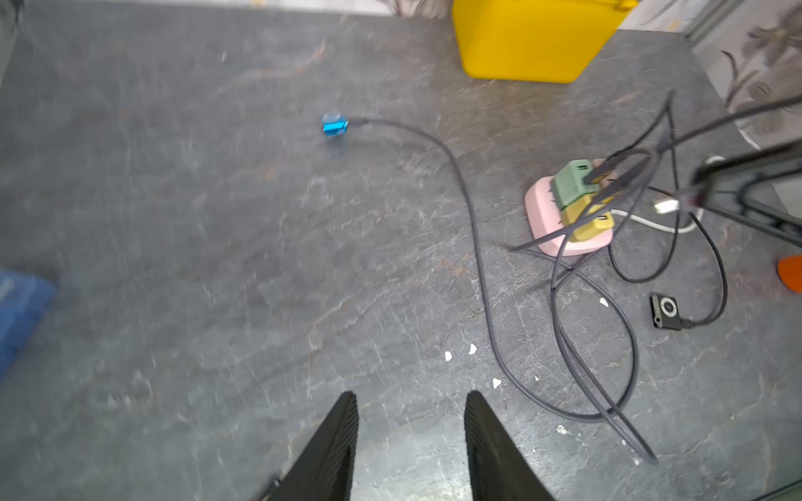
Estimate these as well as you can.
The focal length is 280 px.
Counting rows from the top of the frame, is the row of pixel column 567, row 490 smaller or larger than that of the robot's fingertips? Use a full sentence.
The row number is larger for pixel column 567, row 490.
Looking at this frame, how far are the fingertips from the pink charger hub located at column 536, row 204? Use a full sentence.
Measured from the fingertips, the pink charger hub located at column 536, row 204 is 0.332 metres away.
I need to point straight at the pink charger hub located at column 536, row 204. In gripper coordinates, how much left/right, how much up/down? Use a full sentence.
The sideways and vertical offset from the gripper's axis to the pink charger hub located at column 536, row 204 is 0.166 metres right and 0.030 metres down.
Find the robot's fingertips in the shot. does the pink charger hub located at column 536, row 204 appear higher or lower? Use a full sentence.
The pink charger hub located at column 536, row 204 is higher in the shot.
